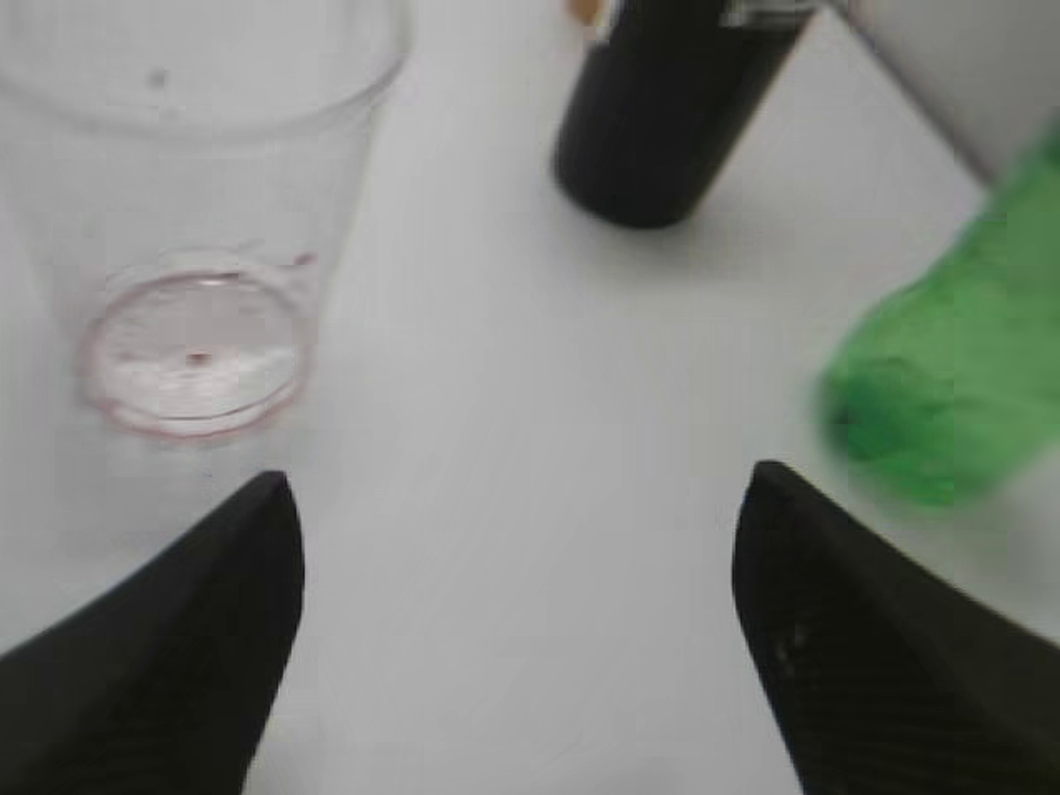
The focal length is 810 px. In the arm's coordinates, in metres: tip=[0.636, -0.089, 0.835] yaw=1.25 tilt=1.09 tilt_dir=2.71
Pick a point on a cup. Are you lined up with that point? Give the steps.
Cup: pixel (186, 139)
Where the gripper would land if it went straight down: (453, 676)
Error right in the image ≈ -0.060 m
Error up in the image ≈ 0.061 m
Image right, in the arm's axes = (cos(yaw), sin(yaw)) = (cos(1.25), sin(1.25)) = (0.315, 0.949)
Image up, in the arm's axes = (-sin(yaw), cos(yaw)) = (-0.949, 0.315)
Move = error right · image right + error up · image up = -0.060 · (0.315, 0.949) + 0.061 · (-0.949, 0.315) = (-0.077, -0.038) m
Goal = tip + move = (0.636, -0.089) + (-0.077, -0.038) = (0.559, -0.127) m
Distance to move = √((-0.077)² + (-0.038)²) = 0.086 m
Lined up (within 0.02 m)? 0.086 ≥ 0.02, so no
